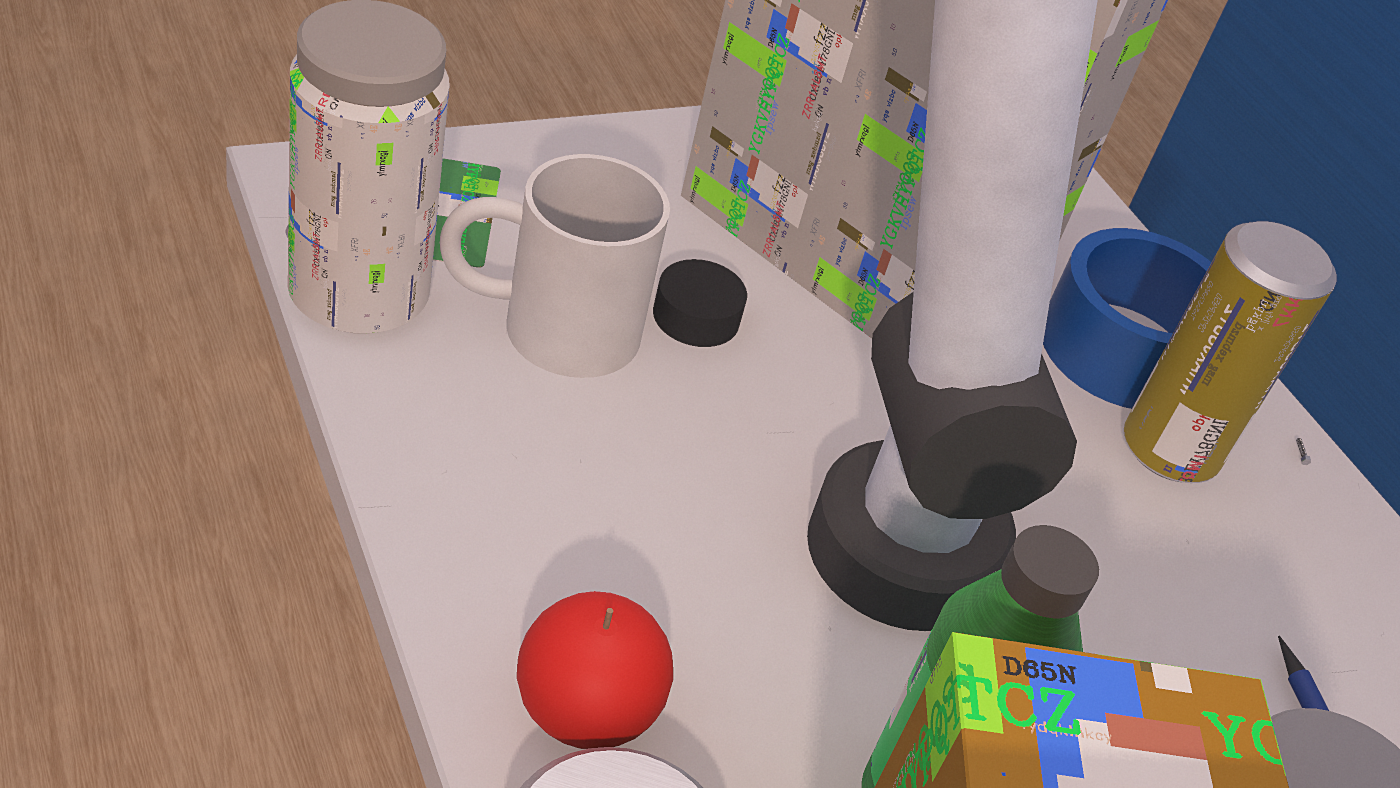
Question: What's the depth of the cap at pixel [699, 303] in this frame?
(A) 207 millimeters
(B) 798 millimeters
(C) 406 millimeters
Answer: (B) 798 millimeters

Question: Who's closer to the camera, the mug at pixel [565, 275] or the point at [1020, 62]?
(A) the mug at pixel [565, 275]
(B) the point at [1020, 62]
Answer: (B) the point at [1020, 62]

Question: Relative to the point at [1034, 64], how far back does the point at [828, 361] sit?
(A) 159 millimeters
(B) 309 millimeters
(C) 82 millimeters
(D) 43 millimeters
Answer: (B) 309 millimeters

Question: Roughly how far is the point at [929, 539] from the can at pixel [1228, 350] in the actual scene?
(A) 106 millimeters
(B) 179 millimeters
Answer: (B) 179 millimeters

Question: So is the can at pixel [1228, 350] further from the camera than 400 millimeters, would you say?
(A) No
(B) Yes
Answer: (B) Yes

Question: I need to know which is nearer the camera, the point at [204, 173] or the point at [929, 539].
(A) the point at [929, 539]
(B) the point at [204, 173]
Answer: (A) the point at [929, 539]

Question: Find the distance between the point at [1237, 368] and the camera.
(A) 245 millimeters
(B) 426 millimeters
(C) 741 millimeters
Answer: (C) 741 millimeters

Question: What's the camera's distance to the point at [496, 238]?
(A) 332 millimeters
(B) 1323 millimeters
(C) 834 millimeters
(D) 526 millimeters
Answer: (C) 834 millimeters

